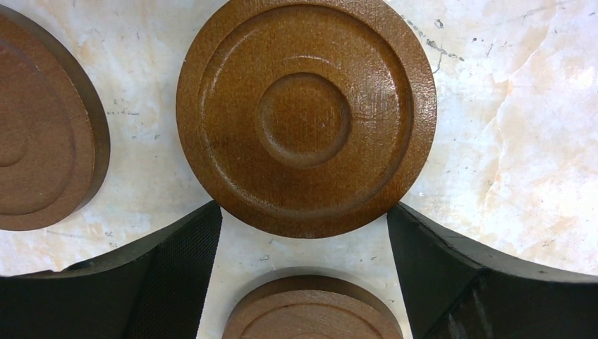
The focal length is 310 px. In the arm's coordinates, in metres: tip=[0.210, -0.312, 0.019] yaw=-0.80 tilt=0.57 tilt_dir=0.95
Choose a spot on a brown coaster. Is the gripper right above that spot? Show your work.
Brown coaster: at (55, 138)
Spot straight below the gripper: (304, 209)
Error right in the picture ≈ -0.117 m
Error up in the picture ≈ 0.034 m
Picture right, in the arm's axes = (cos(yaw), sin(yaw)) = (cos(-0.80), sin(-0.80)) = (0.697, -0.717)
Picture up, in the arm's axes = (-sin(yaw), cos(yaw)) = (0.717, 0.697)
Move = error right × picture right + error up × picture up = -0.117 × (0.697, -0.717) + 0.034 × (0.717, 0.697) = (-0.057, 0.108) m
New position = tip + move = (0.210, -0.312) + (-0.057, 0.108) = (0.153, -0.204) m
Distance to move = √((-0.057)² + 0.108²) = 0.122 m
Lined up (within 0.02 m)? 0.122 ≥ 0.02, so no
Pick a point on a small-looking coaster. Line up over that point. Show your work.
Small-looking coaster: at (302, 307)
Spot straight below the gripper: (304, 209)
Error right in the picture ≈ -0.001 m
Error up in the picture ≈ -0.058 m
Picture right, in the arm's axes = (cos(yaw), sin(yaw)) = (cos(-0.80), sin(-0.80)) = (0.697, -0.717)
Picture up, in the arm's axes = (-sin(yaw), cos(yaw)) = (0.717, 0.697)
Move = error right × picture right + error up × picture up = -0.001 × (0.697, -0.717) + (-0.058) × (0.717, 0.697) = (-0.042, -0.040) m
New position = tip + move = (0.210, -0.312) + (-0.042, -0.040) = (0.168, -0.352) m
Distance to move = √((-0.042)² + (-0.040)²) = 0.058 m
Lined up already (within 0.02 m)? 0.058 ≥ 0.02, so no
